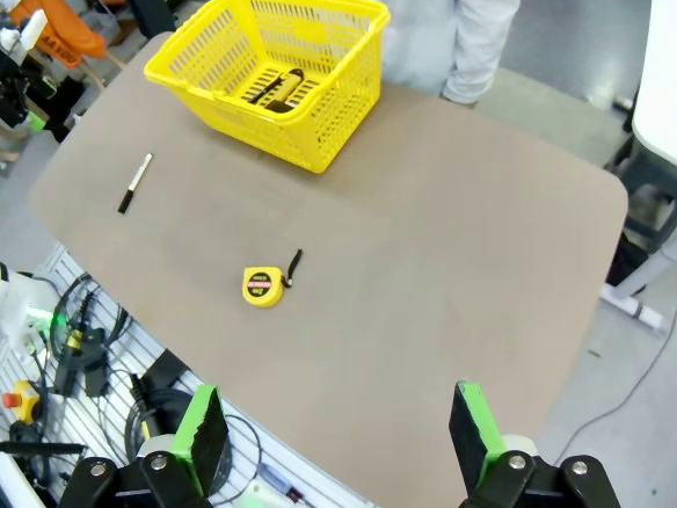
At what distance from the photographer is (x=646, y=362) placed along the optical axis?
122.7cm

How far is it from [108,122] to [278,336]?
2.324 feet

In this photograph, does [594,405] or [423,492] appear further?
[594,405]

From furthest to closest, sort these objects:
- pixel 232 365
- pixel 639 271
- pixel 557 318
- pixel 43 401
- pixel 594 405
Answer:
1. pixel 594 405
2. pixel 639 271
3. pixel 43 401
4. pixel 232 365
5. pixel 557 318

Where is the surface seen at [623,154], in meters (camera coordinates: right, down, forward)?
(1.150, -0.408, 1.399)

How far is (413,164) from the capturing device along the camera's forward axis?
65.1 centimetres

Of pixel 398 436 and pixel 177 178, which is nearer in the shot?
pixel 398 436

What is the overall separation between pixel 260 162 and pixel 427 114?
30.0 cm

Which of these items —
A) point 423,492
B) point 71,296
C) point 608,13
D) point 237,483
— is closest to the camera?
point 423,492

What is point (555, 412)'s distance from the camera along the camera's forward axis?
1255 millimetres

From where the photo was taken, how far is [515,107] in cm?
173.7

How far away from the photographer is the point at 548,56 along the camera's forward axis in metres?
1.815

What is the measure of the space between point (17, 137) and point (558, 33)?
3792mm

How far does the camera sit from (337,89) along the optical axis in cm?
55.2

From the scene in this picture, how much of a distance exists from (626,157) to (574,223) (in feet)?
4.030

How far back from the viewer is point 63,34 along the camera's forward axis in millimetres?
1935

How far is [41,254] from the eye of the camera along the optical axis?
2.028m

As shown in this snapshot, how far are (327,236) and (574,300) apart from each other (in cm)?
37.4

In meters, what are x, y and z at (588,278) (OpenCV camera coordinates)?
(0.355, 0.033, 0.526)

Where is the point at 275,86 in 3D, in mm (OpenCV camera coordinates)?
(-123, -328, 775)

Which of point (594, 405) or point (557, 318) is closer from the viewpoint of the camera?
point (557, 318)

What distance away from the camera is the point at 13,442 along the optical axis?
0.488 metres

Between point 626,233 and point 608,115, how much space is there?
64.4cm
